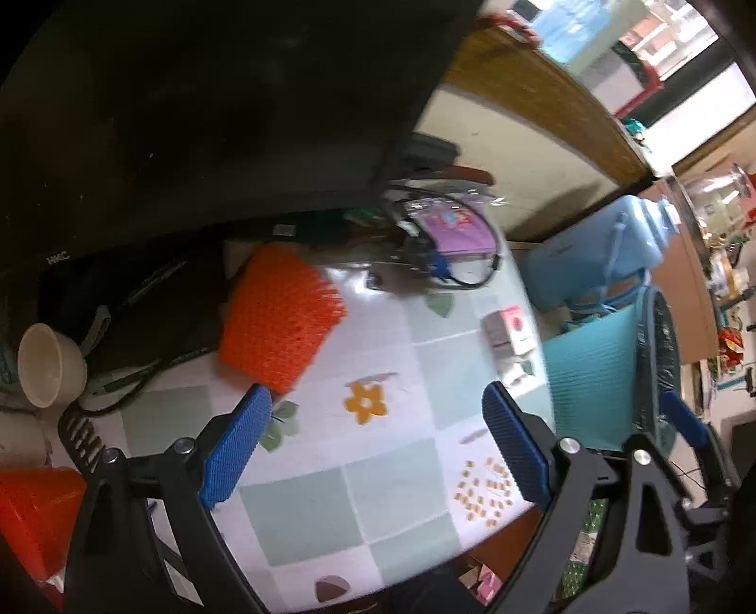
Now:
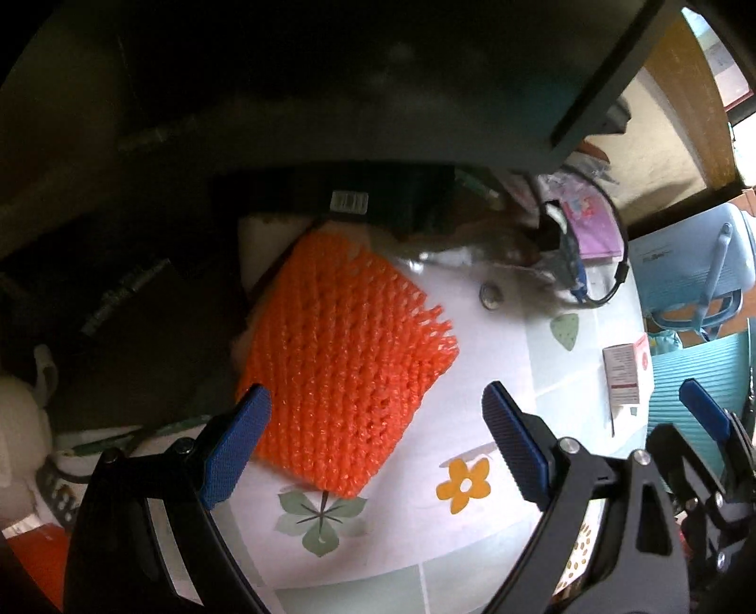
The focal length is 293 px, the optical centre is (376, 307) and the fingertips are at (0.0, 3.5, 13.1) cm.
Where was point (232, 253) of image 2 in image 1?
[219, 259]
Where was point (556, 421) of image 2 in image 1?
[437, 366]
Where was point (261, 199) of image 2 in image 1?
[233, 231]
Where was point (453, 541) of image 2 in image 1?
[365, 450]
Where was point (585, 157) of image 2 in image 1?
[452, 182]
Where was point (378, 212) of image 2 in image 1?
[299, 235]
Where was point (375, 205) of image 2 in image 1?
[298, 231]
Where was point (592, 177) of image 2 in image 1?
[459, 196]
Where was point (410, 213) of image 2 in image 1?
[317, 234]
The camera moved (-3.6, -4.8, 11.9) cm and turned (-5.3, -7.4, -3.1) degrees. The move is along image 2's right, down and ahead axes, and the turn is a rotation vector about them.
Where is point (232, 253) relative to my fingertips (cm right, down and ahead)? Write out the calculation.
Same point in image 1: (219, 259)
Lens distortion: too large to triangulate
Depth by eye ~ 14.1 cm
Right of the camera ~ -7.7 cm
Down from the camera ~ -2.9 cm
From the fingertips = (right, down, depth) - fingertips = (-7.7, -2.9, 14.1) - (0.0, 3.5, 13.1) = (-7.7, -6.4, 1.0) cm
Between the fingers? no
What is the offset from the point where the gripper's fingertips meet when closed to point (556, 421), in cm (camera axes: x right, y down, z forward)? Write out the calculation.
Same point in image 1: (437, 366)
Lens distortion: too large to triangulate
Depth by eye ~ 18.0 cm
Right of the camera ~ 13.8 cm
Down from the camera ~ 8.7 cm
From the fingertips = (right, down, depth) - fingertips = (13.8, 8.7, 18.0) - (0.0, 3.5, 13.1) = (13.8, 5.2, 4.9) cm
Between the fingers? no
